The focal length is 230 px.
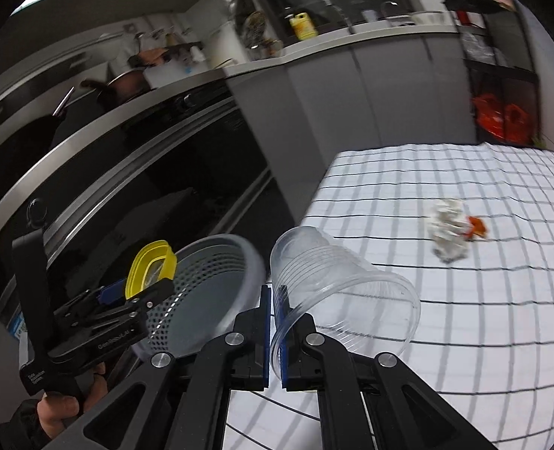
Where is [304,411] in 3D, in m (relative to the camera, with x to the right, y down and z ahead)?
(0.027, 0.168, 0.157)

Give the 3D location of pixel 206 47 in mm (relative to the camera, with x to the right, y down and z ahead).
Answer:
(-462, -1213, 1168)

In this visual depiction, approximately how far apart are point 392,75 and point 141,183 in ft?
3.514

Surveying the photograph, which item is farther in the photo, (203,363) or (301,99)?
(301,99)

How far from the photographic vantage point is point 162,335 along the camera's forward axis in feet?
1.214

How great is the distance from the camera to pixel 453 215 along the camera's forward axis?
0.675ft

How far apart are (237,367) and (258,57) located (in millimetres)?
1640

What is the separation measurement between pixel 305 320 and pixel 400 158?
0.458m

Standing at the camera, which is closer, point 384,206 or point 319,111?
point 384,206

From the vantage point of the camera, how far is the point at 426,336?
0.166m

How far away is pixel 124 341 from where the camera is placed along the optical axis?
0.123 metres

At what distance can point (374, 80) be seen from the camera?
84.9 cm

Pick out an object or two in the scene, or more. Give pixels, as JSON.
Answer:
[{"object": "clear cup", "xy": [340, 285]}]

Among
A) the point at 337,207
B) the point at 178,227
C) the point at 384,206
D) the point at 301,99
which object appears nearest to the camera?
the point at 384,206

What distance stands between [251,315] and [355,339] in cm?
8.3

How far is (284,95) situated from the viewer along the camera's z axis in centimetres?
95.7

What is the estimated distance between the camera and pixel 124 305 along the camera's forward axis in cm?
14.8

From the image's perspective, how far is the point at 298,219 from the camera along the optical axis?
1027 mm
